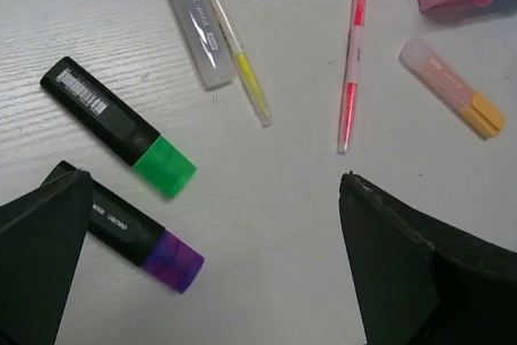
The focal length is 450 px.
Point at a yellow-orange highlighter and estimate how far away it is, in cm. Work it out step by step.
Position in the image: (484, 118)
Endpoints: (405, 44), (499, 131)
Size in pixels = √((499 − 405)² + (131 − 44)²) = 128 px
Physical size ≈ 11.5 cm
Distance = focal length × physical size ÷ size in pixels = 450 × 11.5 ÷ 128 = 40.4 cm
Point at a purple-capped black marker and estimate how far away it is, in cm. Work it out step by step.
Position in the image: (118, 224)
Endpoints: (125, 257), (151, 218)
Size in pixels = √((151 − 125)² + (257 − 218)²) = 47 px
Physical size ≈ 2.6 cm
Distance = focal length × physical size ÷ size in pixels = 450 × 2.6 ÷ 47 = 24.9 cm
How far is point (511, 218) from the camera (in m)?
0.398
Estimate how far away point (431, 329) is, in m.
0.081
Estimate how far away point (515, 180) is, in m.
0.407
